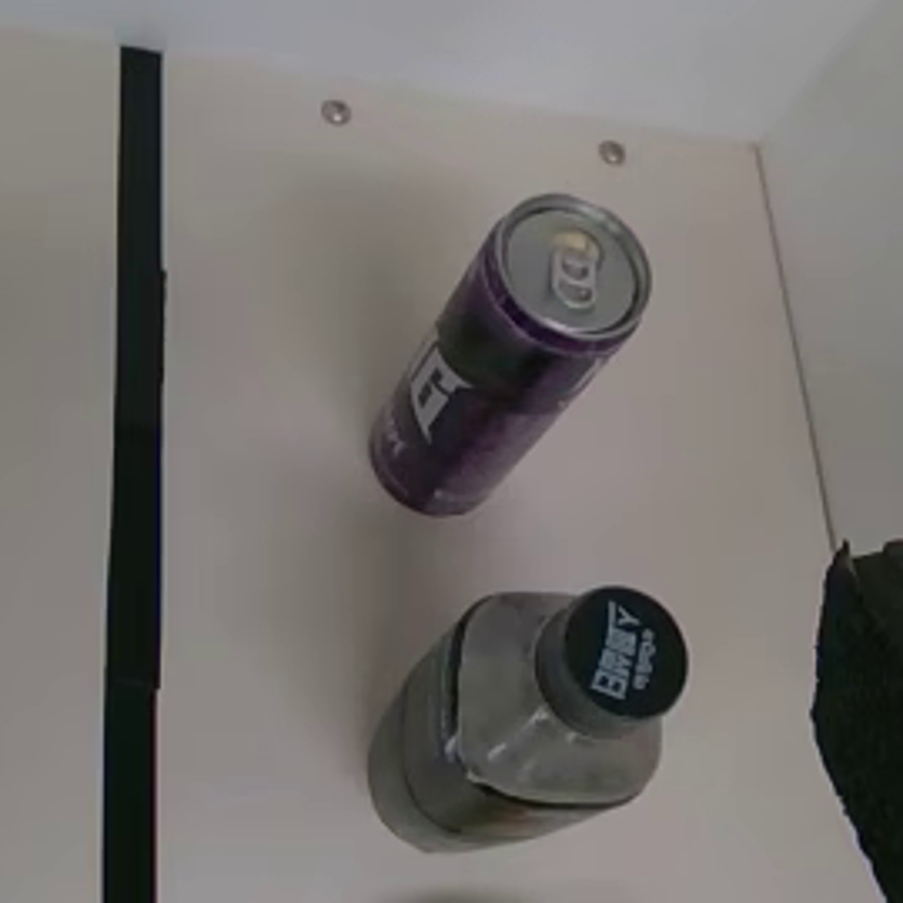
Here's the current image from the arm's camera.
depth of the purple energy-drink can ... 0.420 m
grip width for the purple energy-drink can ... 0.052 m
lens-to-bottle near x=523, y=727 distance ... 0.378 m
